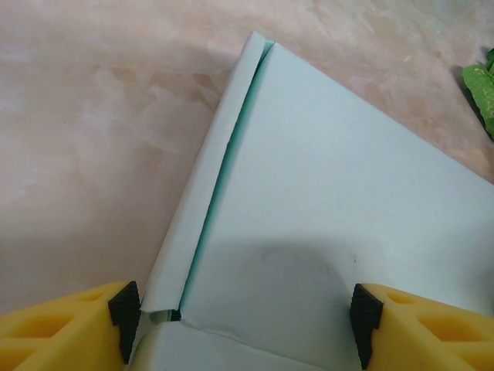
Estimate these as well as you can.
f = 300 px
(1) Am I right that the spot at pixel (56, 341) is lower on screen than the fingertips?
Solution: yes
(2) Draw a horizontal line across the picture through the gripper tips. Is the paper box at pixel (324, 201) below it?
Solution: no
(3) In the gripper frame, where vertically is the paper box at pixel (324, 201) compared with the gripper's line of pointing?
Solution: 24 mm up
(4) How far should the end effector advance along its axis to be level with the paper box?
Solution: approx. 19 mm
